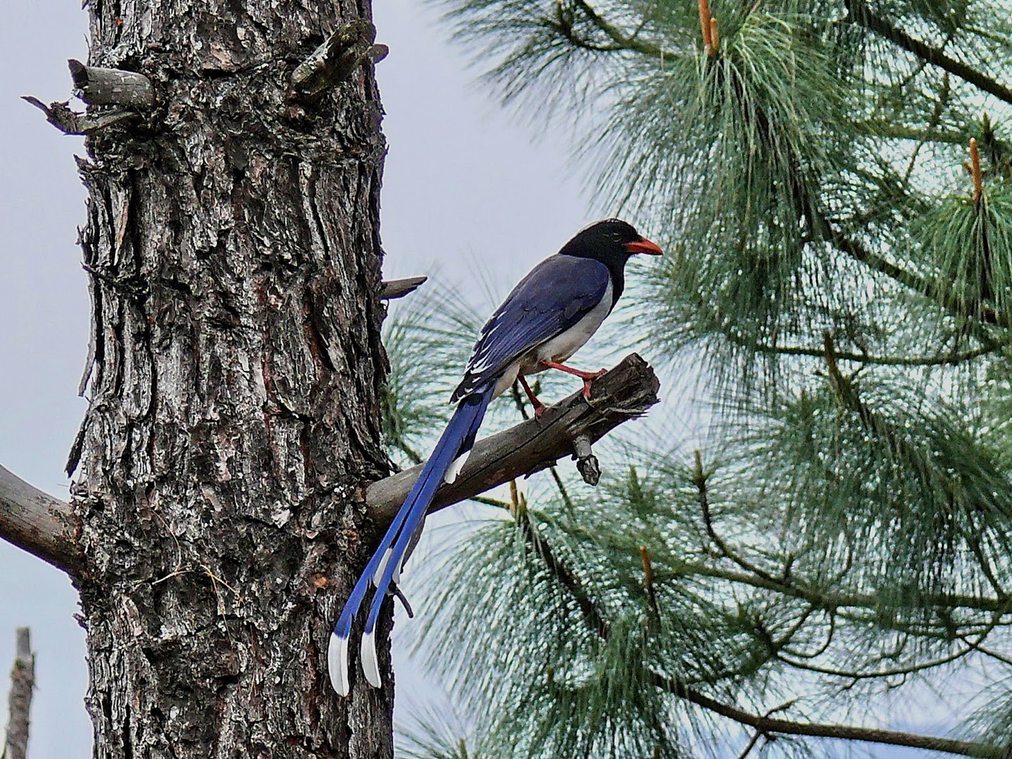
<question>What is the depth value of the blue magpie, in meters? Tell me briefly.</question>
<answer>Close to 2.10 m.</answer>
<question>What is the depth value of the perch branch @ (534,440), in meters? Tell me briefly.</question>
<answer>Close to 1.98 m.</answer>
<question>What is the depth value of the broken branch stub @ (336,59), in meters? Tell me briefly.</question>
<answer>Close to 1.97 m.</answer>
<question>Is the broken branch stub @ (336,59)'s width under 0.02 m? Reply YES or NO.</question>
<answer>NO.</answer>
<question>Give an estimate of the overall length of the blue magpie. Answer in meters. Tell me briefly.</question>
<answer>around 0.64 m</answer>
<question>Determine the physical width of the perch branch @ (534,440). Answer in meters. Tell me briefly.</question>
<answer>Something like 0.05 m.</answer>
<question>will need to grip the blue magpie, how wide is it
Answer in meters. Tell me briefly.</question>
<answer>About 0.10 m, judging by the image.</answer>
